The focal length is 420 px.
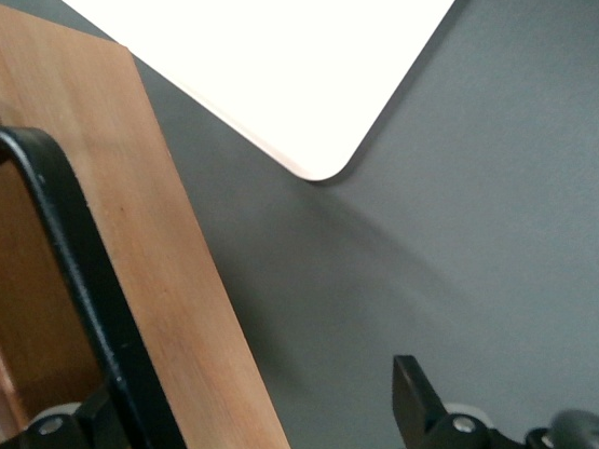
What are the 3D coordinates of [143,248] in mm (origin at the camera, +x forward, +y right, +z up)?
(173, -65, -10)

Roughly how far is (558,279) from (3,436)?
0.346 metres

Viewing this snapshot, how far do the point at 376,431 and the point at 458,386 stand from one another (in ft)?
0.300

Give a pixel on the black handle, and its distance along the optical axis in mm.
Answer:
(82,285), 108 mm

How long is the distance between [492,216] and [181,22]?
12.85 inches

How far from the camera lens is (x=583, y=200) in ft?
0.993

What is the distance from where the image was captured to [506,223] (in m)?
0.323

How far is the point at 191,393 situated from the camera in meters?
0.165

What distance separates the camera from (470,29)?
0.309 metres

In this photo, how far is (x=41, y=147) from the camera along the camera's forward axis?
0.116 metres

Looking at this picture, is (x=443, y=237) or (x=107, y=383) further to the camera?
(x=443, y=237)

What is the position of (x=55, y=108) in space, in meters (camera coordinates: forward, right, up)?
(0.161, -0.097, 0.046)

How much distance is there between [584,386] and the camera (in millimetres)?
324

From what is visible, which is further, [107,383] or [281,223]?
[281,223]

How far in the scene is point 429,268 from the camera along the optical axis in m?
0.349

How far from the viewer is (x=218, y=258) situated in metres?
0.420

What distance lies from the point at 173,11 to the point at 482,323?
39.4 centimetres

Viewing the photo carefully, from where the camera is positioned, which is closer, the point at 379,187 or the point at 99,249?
the point at 99,249
